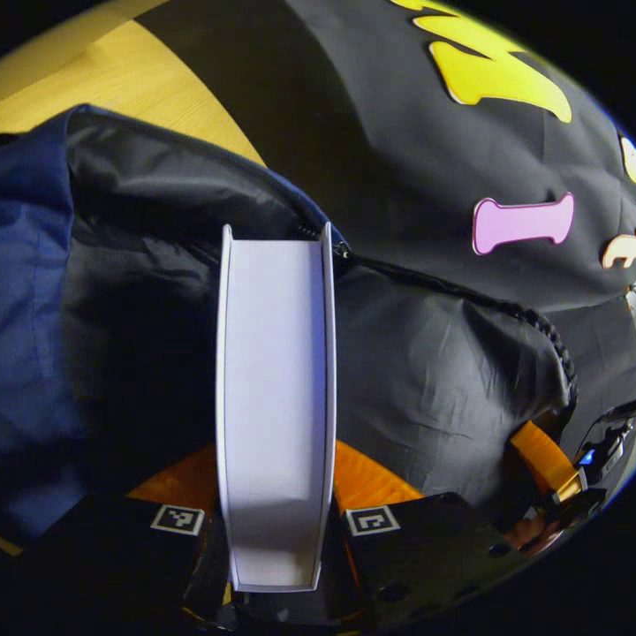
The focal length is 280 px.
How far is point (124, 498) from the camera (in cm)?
6.3
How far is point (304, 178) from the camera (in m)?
0.419
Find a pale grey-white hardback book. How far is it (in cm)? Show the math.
Position in the image: (274, 389)
Edge pixels: (216, 410), (335, 410)
Size in the image = 335 - 216 = 119 px
Actual size: about 4.1 cm
Distance = focal length * actual size / size in the image = 280 * 4.1 / 119 = 9.6 cm
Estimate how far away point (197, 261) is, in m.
0.173
